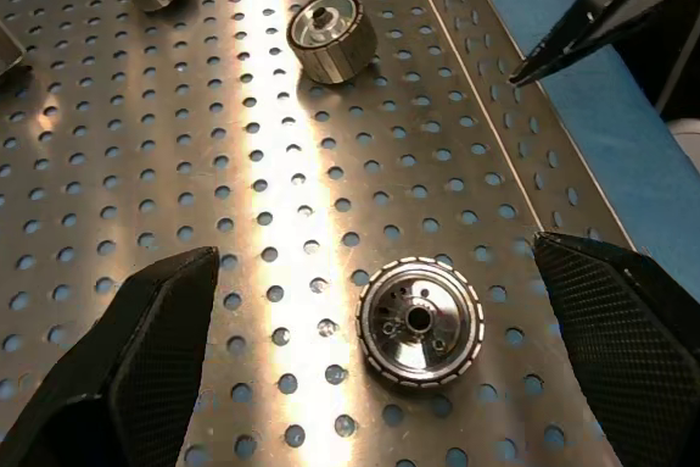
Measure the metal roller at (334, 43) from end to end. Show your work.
Real span ≈ 3.8 cm
Edges: (313, 0), (351, 77)
Span in pixels = √((351 − 313)² + (77 − 0)²) = 86 px
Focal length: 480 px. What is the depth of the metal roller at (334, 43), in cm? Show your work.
Distance = focal length × real span / span in pixels = 480 × 3.8 / 86 = 21.2 cm
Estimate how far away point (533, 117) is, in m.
0.19
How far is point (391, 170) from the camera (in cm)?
18.5
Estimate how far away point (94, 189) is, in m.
0.18
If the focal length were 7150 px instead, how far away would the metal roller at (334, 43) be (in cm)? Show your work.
Distance = focal length × real span / span in pixels = 7150 × 3.8 / 86 = 315.9 cm
